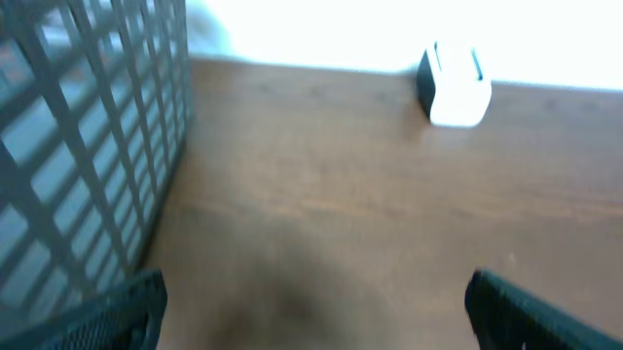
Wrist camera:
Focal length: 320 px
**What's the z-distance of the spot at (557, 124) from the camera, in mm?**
527 mm.

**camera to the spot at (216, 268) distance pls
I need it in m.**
0.289 m.

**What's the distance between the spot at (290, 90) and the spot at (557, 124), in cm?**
45.1 cm.

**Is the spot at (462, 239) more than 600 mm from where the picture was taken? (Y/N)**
N.

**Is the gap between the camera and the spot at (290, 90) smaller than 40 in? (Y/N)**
Y.

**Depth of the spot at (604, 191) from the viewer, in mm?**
420 mm.

